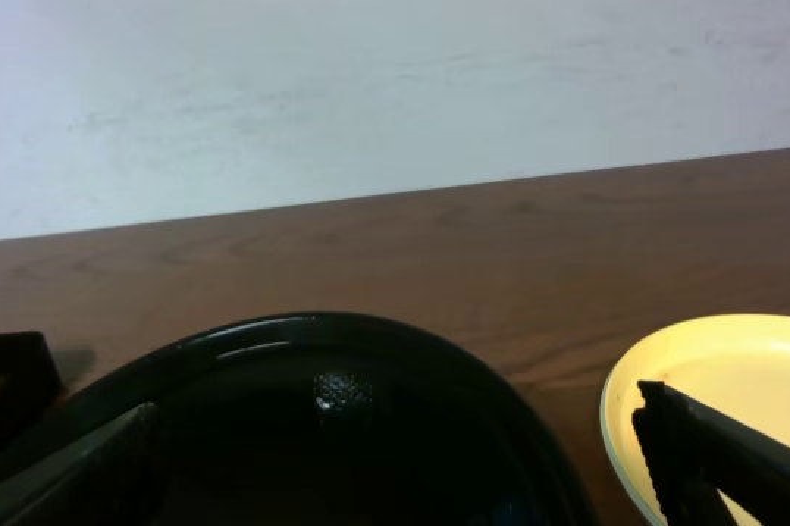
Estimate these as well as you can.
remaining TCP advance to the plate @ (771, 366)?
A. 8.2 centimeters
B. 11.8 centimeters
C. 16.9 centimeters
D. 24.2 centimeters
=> C
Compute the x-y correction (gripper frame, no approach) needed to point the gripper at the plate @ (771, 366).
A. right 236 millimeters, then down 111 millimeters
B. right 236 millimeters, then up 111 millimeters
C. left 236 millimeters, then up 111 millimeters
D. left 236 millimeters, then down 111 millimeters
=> A
